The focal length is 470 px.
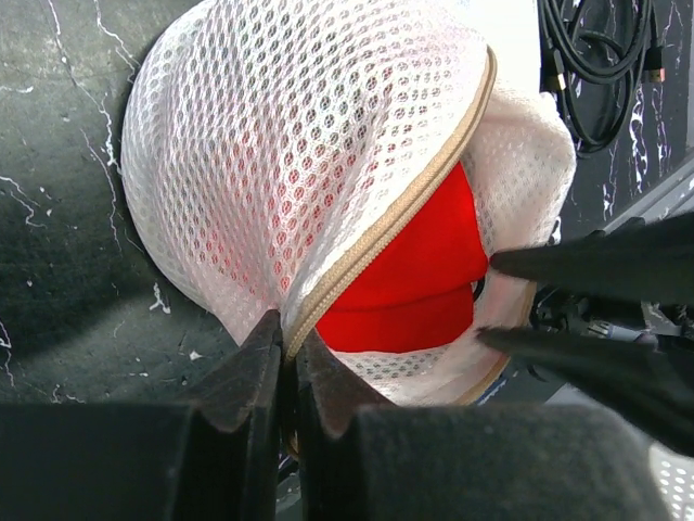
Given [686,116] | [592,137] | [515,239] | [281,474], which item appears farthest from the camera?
[686,116]

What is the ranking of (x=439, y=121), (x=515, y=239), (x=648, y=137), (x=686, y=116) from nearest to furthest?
(x=439, y=121)
(x=515, y=239)
(x=648, y=137)
(x=686, y=116)

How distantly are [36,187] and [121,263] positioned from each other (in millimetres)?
46

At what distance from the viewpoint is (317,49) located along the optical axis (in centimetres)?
12.8

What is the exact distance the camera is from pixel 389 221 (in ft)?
0.365

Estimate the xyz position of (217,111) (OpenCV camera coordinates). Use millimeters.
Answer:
(-39, -45, 138)

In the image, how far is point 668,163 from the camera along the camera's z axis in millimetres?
552

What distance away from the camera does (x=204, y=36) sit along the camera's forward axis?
14.5 centimetres

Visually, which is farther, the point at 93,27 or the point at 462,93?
the point at 93,27

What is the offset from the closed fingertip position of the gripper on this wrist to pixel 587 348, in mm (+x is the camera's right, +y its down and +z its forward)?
(93, 8, 4)

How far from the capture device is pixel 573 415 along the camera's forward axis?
0.035 metres

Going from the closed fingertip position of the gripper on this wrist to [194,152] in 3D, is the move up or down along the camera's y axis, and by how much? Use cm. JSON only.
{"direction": "up", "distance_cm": 5.3}

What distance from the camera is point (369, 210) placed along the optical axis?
0.111 meters

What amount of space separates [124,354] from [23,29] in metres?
0.136

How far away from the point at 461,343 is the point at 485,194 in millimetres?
67

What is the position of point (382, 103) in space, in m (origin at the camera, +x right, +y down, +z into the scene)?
(0.008, -0.039, 0.119)

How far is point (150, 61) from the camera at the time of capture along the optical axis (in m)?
0.175

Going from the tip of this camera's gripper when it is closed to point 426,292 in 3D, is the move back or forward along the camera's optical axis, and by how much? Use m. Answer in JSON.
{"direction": "forward", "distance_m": 0.072}

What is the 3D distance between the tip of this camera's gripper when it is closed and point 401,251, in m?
0.082

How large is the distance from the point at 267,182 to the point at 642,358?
0.117 meters

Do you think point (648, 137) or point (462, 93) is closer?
point (462, 93)

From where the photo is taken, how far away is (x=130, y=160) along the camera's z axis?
174 millimetres

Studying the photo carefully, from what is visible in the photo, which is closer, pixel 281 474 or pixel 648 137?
pixel 281 474

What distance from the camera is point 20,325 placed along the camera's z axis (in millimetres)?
174

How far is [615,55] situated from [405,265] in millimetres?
350

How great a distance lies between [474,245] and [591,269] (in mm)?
61

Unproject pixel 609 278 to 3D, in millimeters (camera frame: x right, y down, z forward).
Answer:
(88, 6, 169)
